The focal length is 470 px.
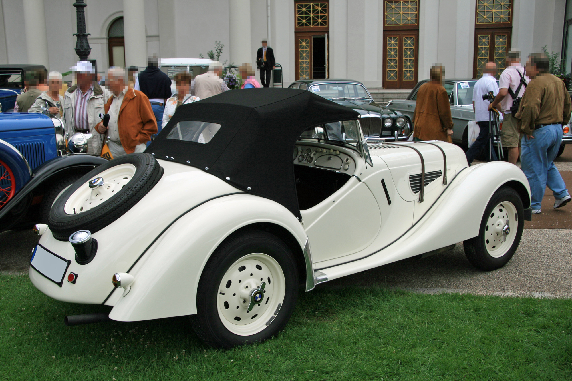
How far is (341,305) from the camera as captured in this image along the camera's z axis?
11.7 feet

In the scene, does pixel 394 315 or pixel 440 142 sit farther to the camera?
pixel 440 142

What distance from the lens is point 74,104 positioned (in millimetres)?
6207

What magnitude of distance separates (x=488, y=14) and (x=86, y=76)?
19.7 m

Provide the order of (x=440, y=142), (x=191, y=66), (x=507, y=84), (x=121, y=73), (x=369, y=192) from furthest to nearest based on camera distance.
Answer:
(x=191, y=66) > (x=507, y=84) > (x=121, y=73) > (x=440, y=142) > (x=369, y=192)

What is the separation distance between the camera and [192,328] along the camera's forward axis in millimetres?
3135

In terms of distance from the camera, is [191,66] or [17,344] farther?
[191,66]

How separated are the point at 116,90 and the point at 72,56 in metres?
19.7

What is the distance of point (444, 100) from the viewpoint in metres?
7.05

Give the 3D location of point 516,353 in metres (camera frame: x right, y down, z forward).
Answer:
(1.39, 0.98, 2.87)

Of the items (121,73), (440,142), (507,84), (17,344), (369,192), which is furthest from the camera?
(507,84)

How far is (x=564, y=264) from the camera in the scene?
14.6 ft

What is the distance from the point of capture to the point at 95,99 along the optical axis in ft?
20.2

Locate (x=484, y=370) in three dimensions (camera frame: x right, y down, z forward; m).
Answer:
(1.14, 1.03, 2.72)

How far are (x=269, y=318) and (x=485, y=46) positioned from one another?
70.7 feet

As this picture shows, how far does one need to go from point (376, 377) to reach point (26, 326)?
7.71 ft

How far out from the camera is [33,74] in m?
6.86

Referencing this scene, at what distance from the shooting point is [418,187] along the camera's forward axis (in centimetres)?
405

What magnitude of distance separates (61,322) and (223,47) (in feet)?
65.8

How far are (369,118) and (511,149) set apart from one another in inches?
160

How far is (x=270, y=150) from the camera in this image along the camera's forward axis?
3.13 meters

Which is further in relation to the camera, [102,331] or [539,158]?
[539,158]

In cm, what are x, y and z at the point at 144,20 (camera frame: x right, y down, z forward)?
(-608, -734, 2039)
